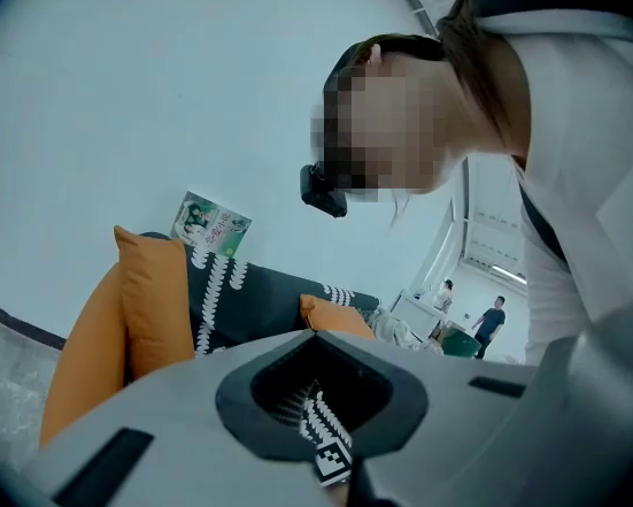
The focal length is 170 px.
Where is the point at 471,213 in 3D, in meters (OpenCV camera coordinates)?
(3.201, -0.781, 2.817)

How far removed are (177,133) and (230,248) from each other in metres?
0.361

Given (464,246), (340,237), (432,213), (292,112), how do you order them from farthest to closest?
(464,246) → (432,213) → (340,237) → (292,112)

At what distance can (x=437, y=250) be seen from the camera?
2.428m

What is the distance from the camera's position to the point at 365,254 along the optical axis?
3.362ft

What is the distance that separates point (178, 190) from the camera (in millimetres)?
364

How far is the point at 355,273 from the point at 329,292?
25.7 centimetres

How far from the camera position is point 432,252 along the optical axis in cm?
226.0

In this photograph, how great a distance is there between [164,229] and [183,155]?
0.662 ft

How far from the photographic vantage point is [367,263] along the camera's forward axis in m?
1.079

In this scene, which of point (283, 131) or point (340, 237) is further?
point (340, 237)

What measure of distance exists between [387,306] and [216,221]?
69.17 inches

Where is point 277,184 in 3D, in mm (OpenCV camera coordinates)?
(-127, -224, 529)

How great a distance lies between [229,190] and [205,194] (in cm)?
7.0

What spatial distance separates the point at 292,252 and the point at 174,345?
1.600 feet

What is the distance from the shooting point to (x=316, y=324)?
0.637 meters

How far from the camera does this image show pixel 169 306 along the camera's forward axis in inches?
11.86

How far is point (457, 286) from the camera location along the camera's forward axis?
183.93 inches

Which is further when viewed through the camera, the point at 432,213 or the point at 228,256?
the point at 432,213

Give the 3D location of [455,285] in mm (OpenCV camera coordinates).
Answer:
(4480, 1096, 4724)

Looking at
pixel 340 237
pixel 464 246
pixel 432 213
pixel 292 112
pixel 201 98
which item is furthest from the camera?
pixel 464 246

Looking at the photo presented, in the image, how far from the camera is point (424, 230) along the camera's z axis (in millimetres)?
1581

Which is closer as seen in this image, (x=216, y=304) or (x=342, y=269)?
(x=216, y=304)
